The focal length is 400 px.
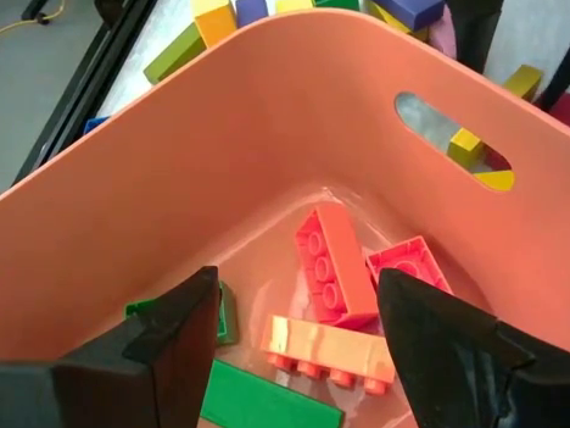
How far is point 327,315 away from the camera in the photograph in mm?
202

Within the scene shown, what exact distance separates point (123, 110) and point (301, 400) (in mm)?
163

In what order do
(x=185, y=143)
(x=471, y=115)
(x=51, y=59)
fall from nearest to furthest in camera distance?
1. (x=471, y=115)
2. (x=185, y=143)
3. (x=51, y=59)

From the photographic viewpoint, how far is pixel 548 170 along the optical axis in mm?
136

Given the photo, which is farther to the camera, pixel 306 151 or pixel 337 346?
pixel 306 151

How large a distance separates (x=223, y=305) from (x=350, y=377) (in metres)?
0.080

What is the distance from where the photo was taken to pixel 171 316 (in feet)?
0.244

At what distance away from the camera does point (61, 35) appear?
1999 millimetres

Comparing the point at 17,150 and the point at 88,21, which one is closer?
the point at 17,150

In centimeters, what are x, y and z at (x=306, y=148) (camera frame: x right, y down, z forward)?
(1.2, -4.0, 24.1)

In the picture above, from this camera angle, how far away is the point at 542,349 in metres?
0.066

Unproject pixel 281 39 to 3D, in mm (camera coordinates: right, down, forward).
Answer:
(-2, -82, 187)

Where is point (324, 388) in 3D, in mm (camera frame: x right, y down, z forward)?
(21, 93, 210)

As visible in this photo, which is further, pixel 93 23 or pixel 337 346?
pixel 93 23

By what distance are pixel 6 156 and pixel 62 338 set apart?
181.4 centimetres

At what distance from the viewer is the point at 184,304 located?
80 millimetres

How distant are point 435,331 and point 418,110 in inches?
9.38

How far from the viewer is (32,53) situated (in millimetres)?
1987

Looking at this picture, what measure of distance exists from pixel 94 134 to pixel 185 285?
113mm

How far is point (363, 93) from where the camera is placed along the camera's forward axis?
7.53 inches

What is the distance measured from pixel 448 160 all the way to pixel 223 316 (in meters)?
0.141

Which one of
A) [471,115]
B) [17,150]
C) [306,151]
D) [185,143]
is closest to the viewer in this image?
[471,115]

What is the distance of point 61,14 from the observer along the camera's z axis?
210.4 centimetres
